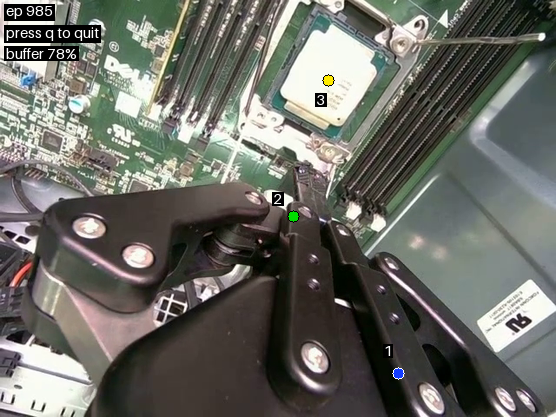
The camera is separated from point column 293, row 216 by 117 mm.
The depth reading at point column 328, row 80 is 186 mm.
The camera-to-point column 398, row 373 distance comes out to 69 mm.
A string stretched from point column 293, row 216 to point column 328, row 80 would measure 102 mm.
